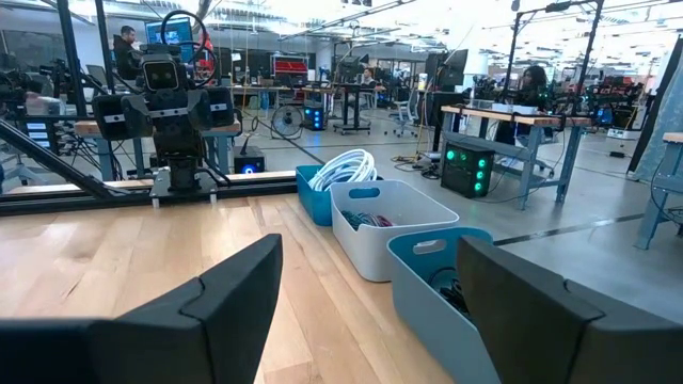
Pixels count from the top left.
Vertical end effector aim correction toward the blue bin at 423,251 (wrist cam): down
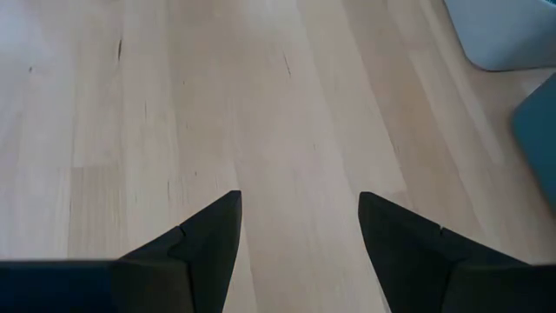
Vertical end effector aim correction toward the pale grey bin at 505,27 (wrist cam): up
